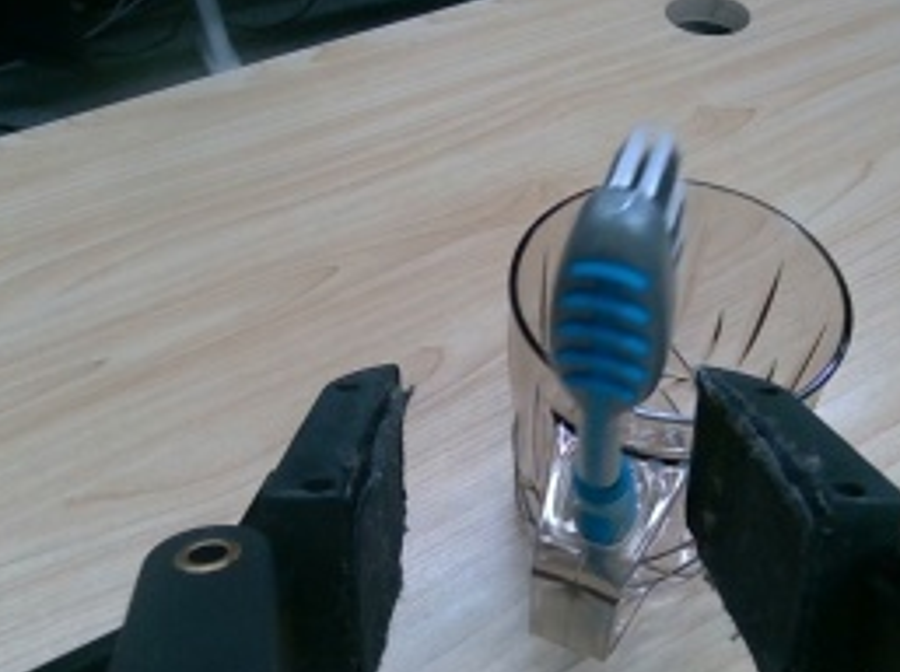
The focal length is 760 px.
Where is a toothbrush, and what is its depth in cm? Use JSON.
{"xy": [614, 281], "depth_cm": 7.1}
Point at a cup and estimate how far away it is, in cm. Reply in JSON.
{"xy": [761, 323], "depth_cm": 21.2}
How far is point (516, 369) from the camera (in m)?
0.19
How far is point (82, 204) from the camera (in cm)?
34.8
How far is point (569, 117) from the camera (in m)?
0.39
